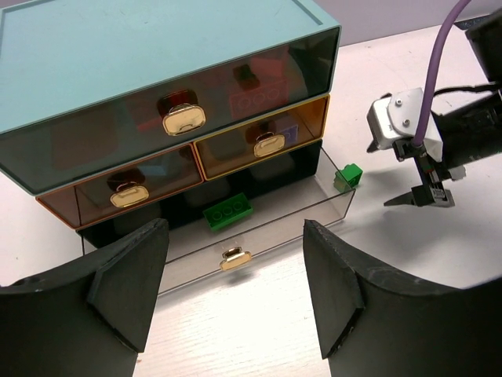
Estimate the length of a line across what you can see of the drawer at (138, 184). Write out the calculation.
Physical span ≈ 16.0 cm
Opposite edges: (55, 214), (197, 164)
Apparent span = √((197 - 55)² + (214 - 164)²) = 151 px
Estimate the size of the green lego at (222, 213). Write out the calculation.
Physical span ≈ 6.3 cm
Opposite edges: (208, 221), (248, 201)
Apparent span = √((248 - 208)² + (221 - 201)²) = 45 px
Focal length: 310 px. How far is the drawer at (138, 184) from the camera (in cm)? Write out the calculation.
Depth = focal length × physical span / apparent span = 310 × 16.0 / 151 = 32.8 cm
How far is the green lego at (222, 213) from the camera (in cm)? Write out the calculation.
Depth = focal length × physical span / apparent span = 310 × 6.3 / 45 = 43.4 cm
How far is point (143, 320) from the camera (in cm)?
11.6
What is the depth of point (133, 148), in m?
0.30
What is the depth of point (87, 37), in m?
0.32
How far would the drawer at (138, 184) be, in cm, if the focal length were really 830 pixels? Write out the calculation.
Depth = focal length × physical span / apparent span = 830 × 16.0 / 151 = 87.9 cm
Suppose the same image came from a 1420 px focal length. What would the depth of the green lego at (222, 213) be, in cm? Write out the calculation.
Depth = focal length × physical span / apparent span = 1420 × 6.3 / 45 = 198.8 cm
